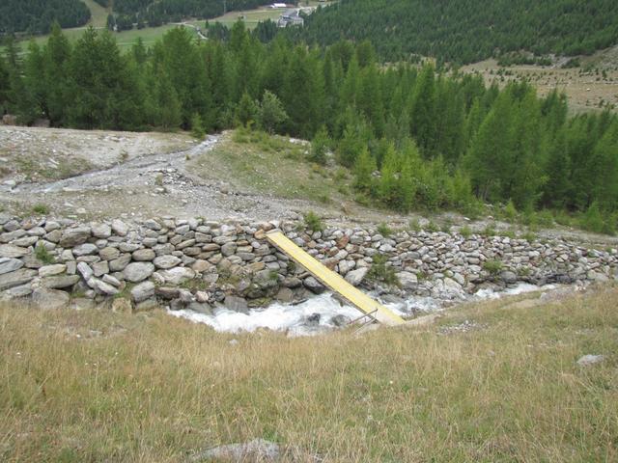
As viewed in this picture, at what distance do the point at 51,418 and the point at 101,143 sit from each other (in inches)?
682

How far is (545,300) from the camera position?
10.1 m

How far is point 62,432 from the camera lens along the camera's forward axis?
310 centimetres

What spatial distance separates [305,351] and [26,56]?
3284 cm

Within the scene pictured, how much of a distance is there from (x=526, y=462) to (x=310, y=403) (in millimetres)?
1981

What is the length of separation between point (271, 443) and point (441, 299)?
38.6 ft

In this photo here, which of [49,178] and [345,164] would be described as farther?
[345,164]

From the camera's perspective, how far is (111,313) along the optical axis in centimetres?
908

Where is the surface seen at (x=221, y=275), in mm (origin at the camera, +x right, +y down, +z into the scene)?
(-2831, 1423, 12422)

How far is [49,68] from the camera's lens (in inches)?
974

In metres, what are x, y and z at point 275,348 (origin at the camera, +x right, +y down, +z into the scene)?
(-0.61, 2.14, 7.00)

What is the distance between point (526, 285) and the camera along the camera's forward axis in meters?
15.9

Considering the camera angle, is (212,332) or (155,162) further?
(155,162)

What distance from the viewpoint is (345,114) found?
3234cm

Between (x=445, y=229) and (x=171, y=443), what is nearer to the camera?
(x=171, y=443)

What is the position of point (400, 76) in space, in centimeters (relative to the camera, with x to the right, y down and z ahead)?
(1229, -2088, 5166)

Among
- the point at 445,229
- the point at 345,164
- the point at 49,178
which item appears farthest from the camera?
the point at 345,164

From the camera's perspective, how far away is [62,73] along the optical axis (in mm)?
24391

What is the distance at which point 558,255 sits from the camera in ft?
58.2

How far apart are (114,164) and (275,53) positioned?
66.6ft

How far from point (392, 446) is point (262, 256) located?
1036 centimetres

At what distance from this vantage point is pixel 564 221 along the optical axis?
23172 millimetres

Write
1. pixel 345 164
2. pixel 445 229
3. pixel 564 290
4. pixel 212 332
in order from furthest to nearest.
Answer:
pixel 345 164
pixel 445 229
pixel 564 290
pixel 212 332
